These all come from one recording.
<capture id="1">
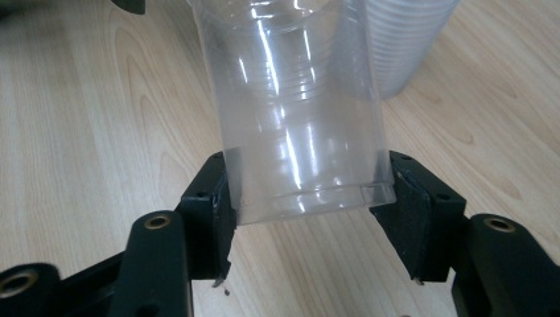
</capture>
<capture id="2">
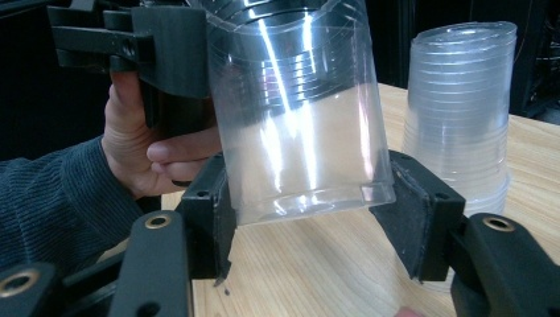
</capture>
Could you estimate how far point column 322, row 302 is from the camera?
23.7cm
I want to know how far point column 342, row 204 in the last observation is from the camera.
7.4cm
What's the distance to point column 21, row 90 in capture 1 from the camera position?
24.5cm
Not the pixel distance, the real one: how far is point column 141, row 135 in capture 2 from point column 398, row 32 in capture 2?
143.6cm
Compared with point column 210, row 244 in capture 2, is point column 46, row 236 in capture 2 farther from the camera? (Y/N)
Y
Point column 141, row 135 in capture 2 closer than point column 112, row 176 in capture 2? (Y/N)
Y
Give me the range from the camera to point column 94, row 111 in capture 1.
23.8cm
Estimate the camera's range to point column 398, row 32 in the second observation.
134.3cm
